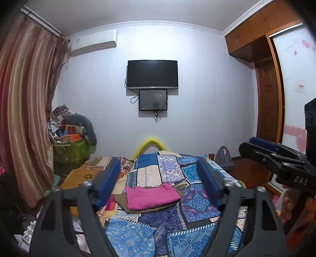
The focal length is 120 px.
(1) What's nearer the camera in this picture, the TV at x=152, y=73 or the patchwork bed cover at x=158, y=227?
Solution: The patchwork bed cover sits closer.
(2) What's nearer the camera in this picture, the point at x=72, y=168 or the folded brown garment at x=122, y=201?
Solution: The folded brown garment at x=122, y=201 sits closer.
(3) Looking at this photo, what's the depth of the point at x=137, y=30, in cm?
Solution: It's 153.5 cm away.
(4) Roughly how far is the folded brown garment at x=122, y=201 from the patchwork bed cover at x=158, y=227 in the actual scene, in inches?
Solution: ~9.9 in
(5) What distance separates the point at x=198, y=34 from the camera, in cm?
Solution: It's roughly 162.5 cm from the lens.
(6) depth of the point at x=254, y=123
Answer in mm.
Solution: 1992 mm or so.
